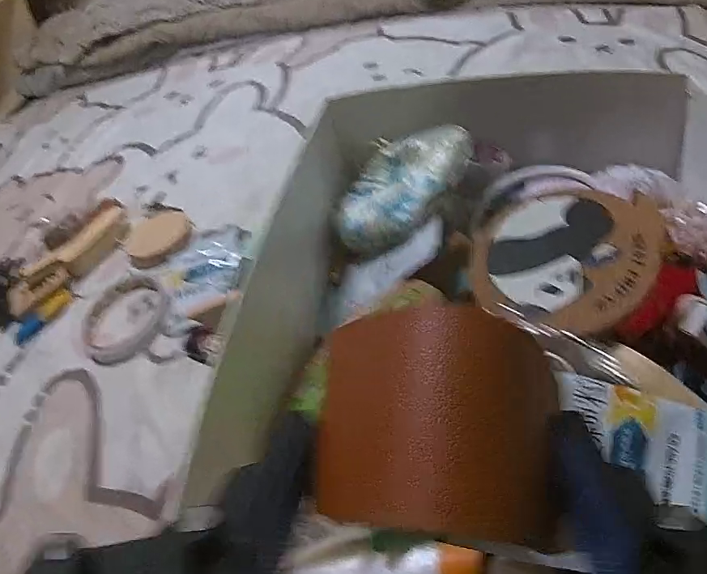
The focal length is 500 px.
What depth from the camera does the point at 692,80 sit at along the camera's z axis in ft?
0.836

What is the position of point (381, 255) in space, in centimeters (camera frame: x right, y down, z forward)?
(1.5, -1.7, 27.4)

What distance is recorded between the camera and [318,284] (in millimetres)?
298

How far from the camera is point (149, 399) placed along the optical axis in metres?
0.330

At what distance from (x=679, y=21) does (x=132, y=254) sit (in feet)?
2.557

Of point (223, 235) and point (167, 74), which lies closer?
point (223, 235)

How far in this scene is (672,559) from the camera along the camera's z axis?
58 millimetres

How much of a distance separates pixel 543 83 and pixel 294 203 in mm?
182

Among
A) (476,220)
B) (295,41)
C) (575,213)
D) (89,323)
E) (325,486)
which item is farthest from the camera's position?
(295,41)

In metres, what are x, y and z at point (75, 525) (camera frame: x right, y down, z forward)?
(-0.192, 0.154, 0.270)

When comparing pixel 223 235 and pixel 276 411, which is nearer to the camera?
pixel 276 411

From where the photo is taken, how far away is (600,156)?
321 mm

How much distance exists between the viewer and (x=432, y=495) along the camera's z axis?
82 millimetres

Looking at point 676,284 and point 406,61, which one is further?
point 406,61

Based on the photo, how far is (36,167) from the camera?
0.701 meters

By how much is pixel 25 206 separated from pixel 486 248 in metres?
0.686

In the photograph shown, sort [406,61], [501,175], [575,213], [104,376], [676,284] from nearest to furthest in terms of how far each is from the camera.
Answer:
1. [676,284]
2. [575,213]
3. [501,175]
4. [104,376]
5. [406,61]

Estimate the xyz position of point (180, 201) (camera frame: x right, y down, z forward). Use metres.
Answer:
(-0.184, -0.089, 0.500)

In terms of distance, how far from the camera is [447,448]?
3.40 inches

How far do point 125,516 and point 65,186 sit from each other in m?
0.531

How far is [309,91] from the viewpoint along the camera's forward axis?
60.0 centimetres

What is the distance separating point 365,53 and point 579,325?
579mm
